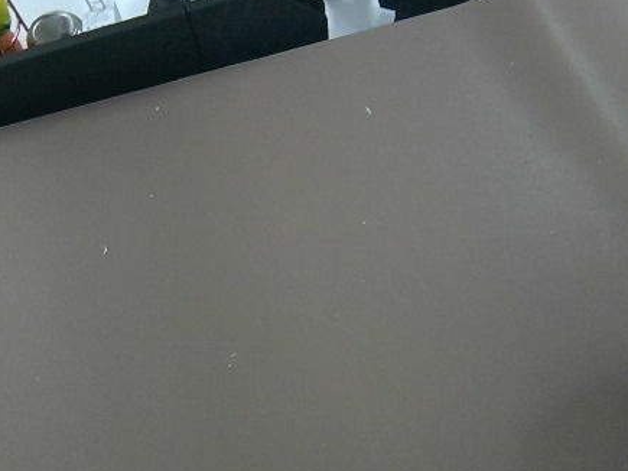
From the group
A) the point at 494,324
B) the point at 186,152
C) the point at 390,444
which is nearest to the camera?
the point at 390,444

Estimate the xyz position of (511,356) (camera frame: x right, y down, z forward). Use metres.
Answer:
(0.122, 0.075, 0.415)

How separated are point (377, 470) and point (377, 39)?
0.327m

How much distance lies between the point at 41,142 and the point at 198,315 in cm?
19.6

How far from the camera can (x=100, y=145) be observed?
50.8 cm

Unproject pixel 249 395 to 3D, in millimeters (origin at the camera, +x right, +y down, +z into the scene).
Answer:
(-40, 99, 412)

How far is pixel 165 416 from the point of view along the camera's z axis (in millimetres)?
409

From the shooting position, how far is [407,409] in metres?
0.403

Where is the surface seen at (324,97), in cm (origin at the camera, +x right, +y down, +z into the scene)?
(0.7, -10.4, 51.5)

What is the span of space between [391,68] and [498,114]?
88 millimetres

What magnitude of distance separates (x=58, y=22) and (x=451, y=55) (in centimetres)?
36.2

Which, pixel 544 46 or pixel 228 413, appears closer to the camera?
pixel 228 413

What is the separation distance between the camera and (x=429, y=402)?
0.404 metres

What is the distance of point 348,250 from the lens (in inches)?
17.90

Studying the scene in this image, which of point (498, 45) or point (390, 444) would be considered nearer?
point (390, 444)

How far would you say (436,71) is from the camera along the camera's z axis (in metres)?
0.520

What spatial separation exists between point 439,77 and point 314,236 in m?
0.162

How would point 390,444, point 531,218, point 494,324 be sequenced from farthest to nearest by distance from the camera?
1. point 531,218
2. point 494,324
3. point 390,444

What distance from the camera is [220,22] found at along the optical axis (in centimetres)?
51.4

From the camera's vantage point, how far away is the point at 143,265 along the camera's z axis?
0.459 m

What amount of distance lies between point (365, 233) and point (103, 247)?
183 mm

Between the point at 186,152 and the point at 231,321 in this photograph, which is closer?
the point at 231,321

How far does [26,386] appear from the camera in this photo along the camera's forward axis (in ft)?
1.390
